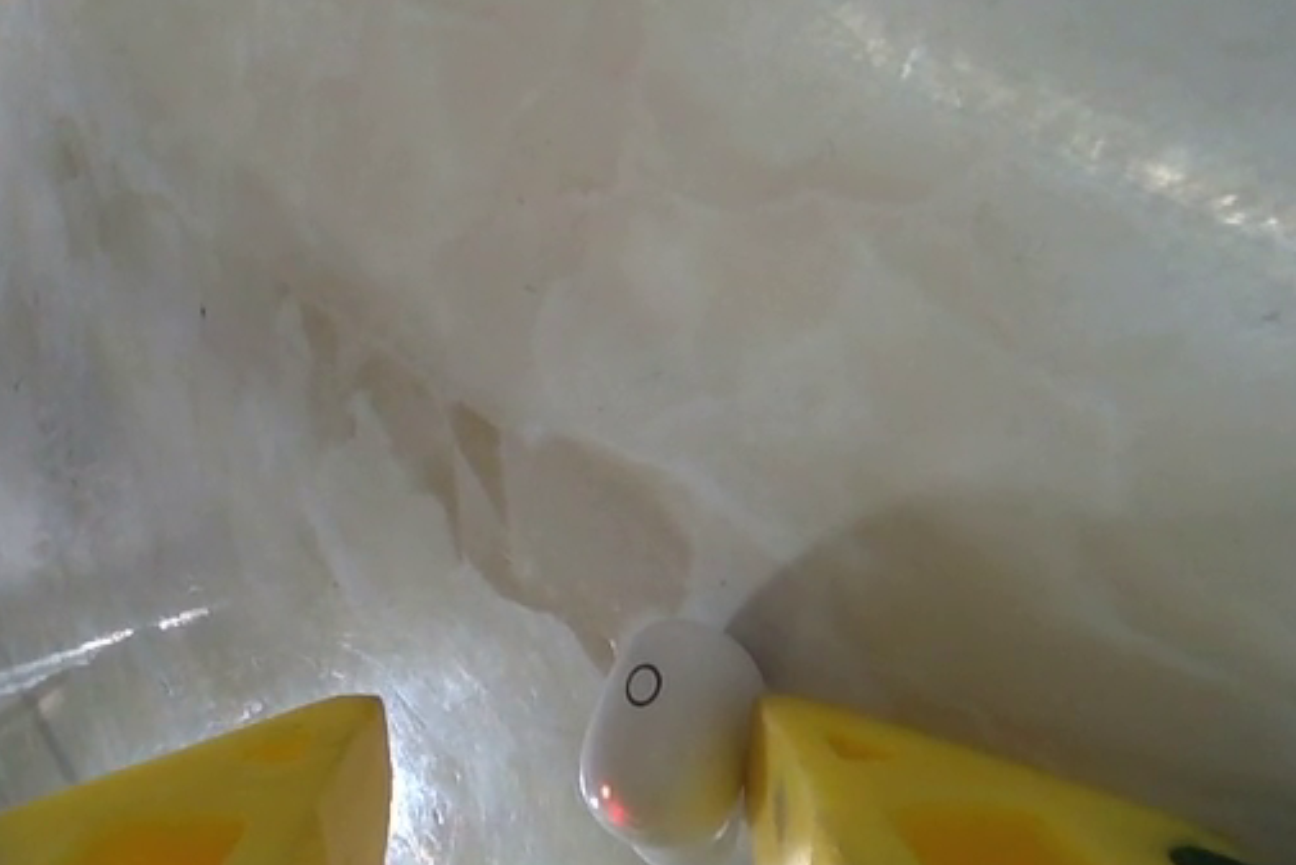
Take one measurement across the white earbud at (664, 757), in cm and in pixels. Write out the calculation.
Physical size: about 2.3 cm
Endpoints: (644, 858), (692, 621)
Size in pixels = sqrt((692 - 644)^2 + (858 - 621)^2) = 242 px
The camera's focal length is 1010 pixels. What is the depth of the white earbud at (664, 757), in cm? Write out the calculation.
Depth = focal length * physical size / size in pixels = 1010 * 2.3 / 242 = 9.6 cm
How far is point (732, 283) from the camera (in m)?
0.098
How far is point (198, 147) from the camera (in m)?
0.169
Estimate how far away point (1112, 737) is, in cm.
7.8
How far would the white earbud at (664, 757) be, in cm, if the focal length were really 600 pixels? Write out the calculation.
Depth = focal length * physical size / size in pixels = 600 * 2.3 / 242 = 5.7 cm
